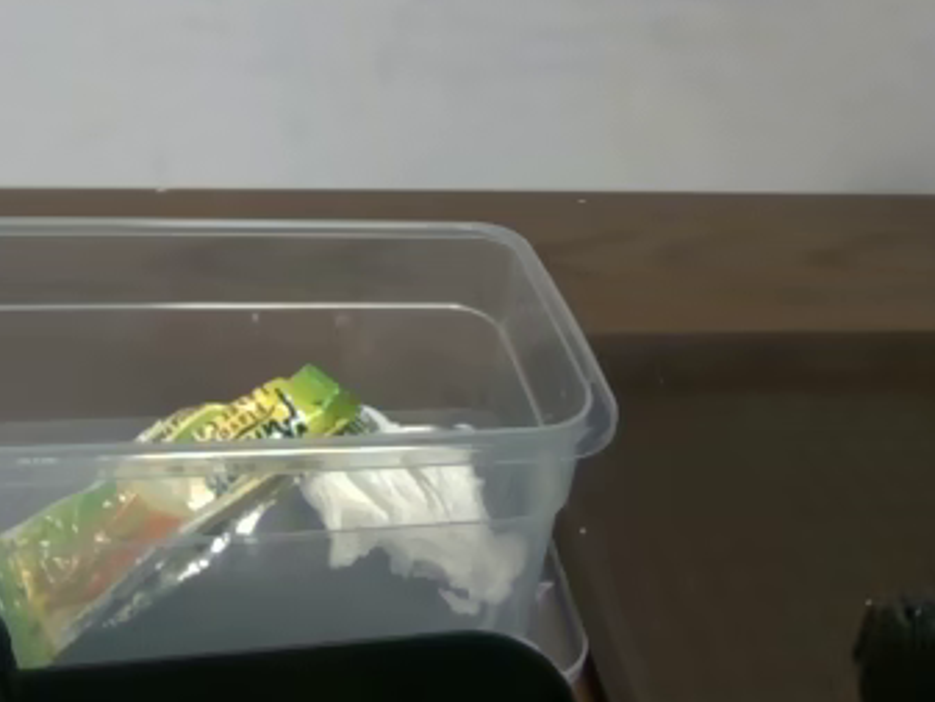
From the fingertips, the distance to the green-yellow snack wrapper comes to 17.4 centimetres.
